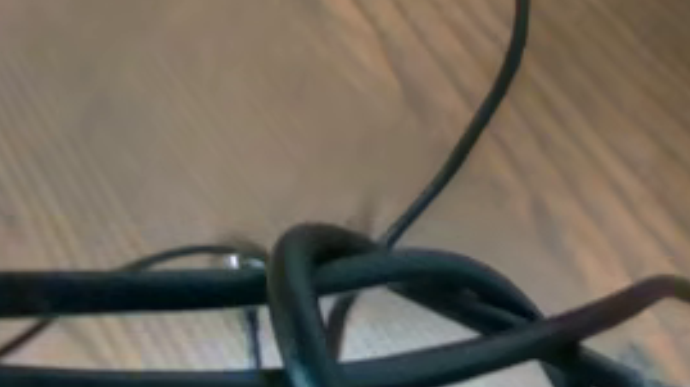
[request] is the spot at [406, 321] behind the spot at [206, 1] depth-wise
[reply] No.
